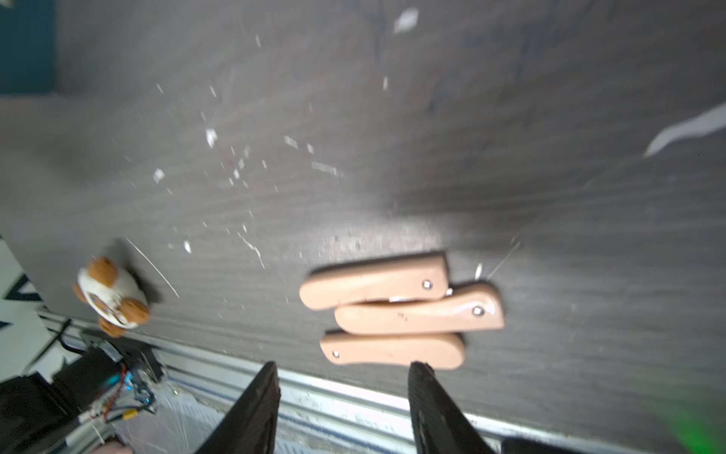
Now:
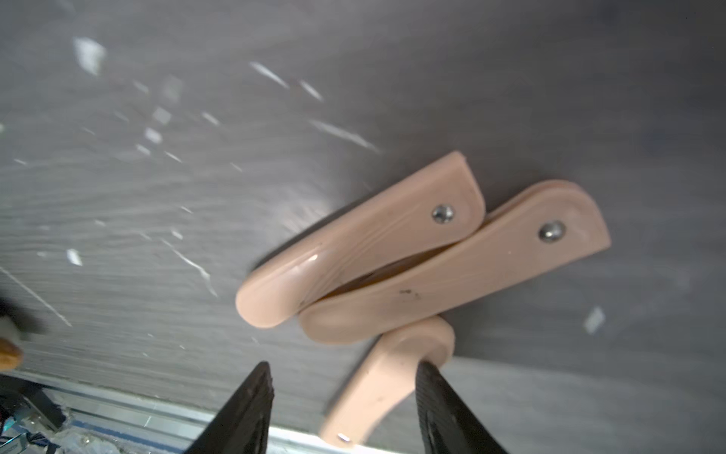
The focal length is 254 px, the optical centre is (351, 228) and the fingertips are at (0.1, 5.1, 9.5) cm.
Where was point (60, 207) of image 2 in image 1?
[184, 215]
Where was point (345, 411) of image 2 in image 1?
[344, 345]
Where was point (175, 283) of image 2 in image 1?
[242, 261]
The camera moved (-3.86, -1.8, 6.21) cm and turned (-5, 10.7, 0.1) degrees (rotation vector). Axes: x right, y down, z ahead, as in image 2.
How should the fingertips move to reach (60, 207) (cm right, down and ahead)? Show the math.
Same point in image 1: (184, 215)
Lens distortion: small
Without the rotation = (184, 215) rotated by (5, -10.7, -0.1) degrees = (103, 189)
Parallax in x = 103 - 60 = 43 px
Pixels from centre = 103 - 351 = -248 px
Depth = (focal length * move right - pixels from centre * move ahead) / parallax = (254 * (-3.86) - (-248) * 6.21) / 43 = (-980.44 - (-1540.08)) / 43 = 559.64 / 43 = 13.0 cm
Right of the camera = (x - centre x) * depth / focal length = (60 - 351) * 13.0 / 254 = -14.9 cm
Down from the camera = (y - centre y) * depth / focal length = (207 - 228) * 13.0 / 254 = -1.1 cm
From the fingertips = (right, down, depth) - fingertips = (-14.9, -1.1, 13.0) - (0.1, 5.1, 9.5) = (-15.0, -6.2, 3.5) cm
Between the fingers? no
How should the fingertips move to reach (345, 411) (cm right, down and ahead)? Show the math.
Same point in image 1: (344, 345)
Lens distortion: small
Without the rotation = (344, 345) rotated by (5, -10.7, -0.1) degrees = (297, 321)
Parallax in y = 321 - 411 = -90 px
Pixels from centre = 321 - 228 = 93 px
Depth = (focal length * move down - pixels from centre * move ahead) / parallax = (254 * (-1.8) - 93 * 6.21) / (-90) = (-457.2 - 577.53) / (-90) = -1034.73 / (-90) = 11.5 cm
Right of the camera ≈ -0.3 cm
Down from the camera ≈ 7.7 cm
From the fingertips = (right, down, depth) - fingertips = (-0.3, 7.7, 11.5) - (0.1, 5.1, 9.5) = (-0.4, 2.6, 2.0) cm
Between the fingers? no
